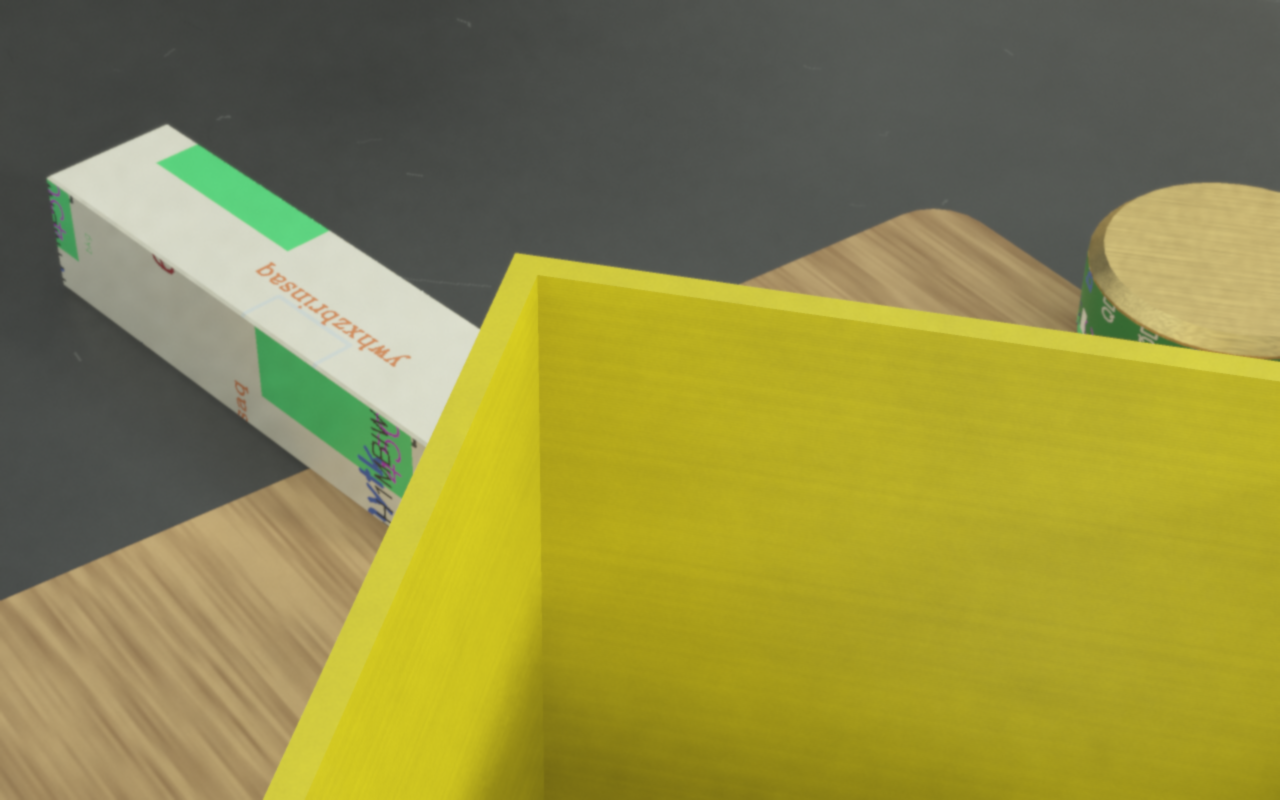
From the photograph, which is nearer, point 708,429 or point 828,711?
point 708,429

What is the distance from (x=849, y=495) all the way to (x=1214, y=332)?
0.775 ft

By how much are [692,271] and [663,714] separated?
255 mm

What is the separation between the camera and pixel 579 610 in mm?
499

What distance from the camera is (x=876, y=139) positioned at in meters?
0.806

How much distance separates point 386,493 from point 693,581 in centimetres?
17.2

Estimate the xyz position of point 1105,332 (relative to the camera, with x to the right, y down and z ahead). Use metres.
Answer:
(0.134, -0.019, 0.690)

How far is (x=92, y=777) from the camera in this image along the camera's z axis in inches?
22.67

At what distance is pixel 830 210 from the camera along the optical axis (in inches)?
30.40

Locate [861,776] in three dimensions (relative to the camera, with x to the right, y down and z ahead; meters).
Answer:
(0.047, 0.080, 0.511)

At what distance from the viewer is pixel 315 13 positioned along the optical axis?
2.842ft

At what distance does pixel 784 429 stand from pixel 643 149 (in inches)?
13.90

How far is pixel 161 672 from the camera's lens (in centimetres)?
60.4

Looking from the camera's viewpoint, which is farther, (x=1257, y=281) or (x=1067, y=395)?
(x=1257, y=281)

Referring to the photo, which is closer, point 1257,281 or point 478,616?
point 478,616

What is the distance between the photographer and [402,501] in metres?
0.397

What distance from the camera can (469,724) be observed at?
0.449 meters
